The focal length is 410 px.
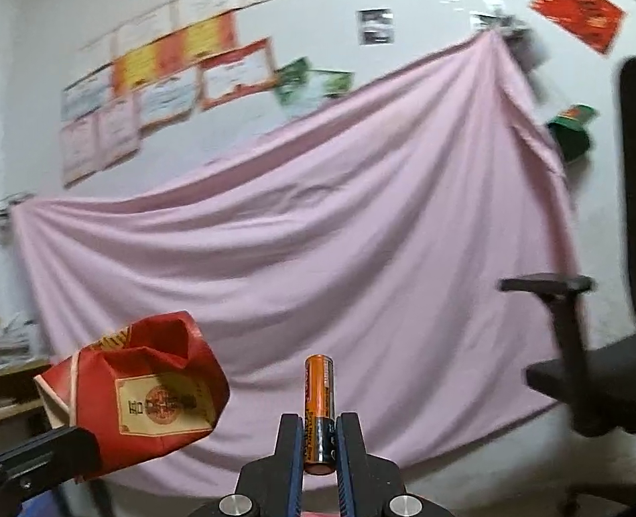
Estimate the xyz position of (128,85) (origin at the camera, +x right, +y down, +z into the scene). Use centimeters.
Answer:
(-71.8, -69.3, 137.7)

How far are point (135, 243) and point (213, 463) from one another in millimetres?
731

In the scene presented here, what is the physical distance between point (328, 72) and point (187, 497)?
1.43 m

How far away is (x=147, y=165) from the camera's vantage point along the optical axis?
1324 mm

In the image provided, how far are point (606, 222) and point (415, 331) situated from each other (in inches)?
27.18

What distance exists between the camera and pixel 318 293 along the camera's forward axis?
1123 millimetres

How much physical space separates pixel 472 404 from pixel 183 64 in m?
1.48

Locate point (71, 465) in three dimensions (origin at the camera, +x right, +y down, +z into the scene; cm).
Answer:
(-9.2, 7.3, 11.8)

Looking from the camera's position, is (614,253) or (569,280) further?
(614,253)

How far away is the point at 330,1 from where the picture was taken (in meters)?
1.25

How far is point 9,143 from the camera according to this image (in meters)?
1.49

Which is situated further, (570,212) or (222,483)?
(222,483)

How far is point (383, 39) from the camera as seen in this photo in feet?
3.96

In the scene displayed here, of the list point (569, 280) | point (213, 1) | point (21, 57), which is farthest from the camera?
point (21, 57)

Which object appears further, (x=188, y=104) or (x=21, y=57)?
(x=21, y=57)

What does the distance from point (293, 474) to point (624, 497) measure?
1039 mm

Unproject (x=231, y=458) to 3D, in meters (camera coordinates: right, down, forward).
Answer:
(-0.259, 0.589, 1.101)

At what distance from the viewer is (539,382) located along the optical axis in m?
0.73

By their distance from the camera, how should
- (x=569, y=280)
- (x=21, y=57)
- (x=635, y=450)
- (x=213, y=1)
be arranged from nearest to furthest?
(x=569, y=280) < (x=635, y=450) < (x=213, y=1) < (x=21, y=57)

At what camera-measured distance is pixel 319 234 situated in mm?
1143

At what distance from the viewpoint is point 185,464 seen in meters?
1.12

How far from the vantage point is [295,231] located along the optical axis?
114.7 centimetres
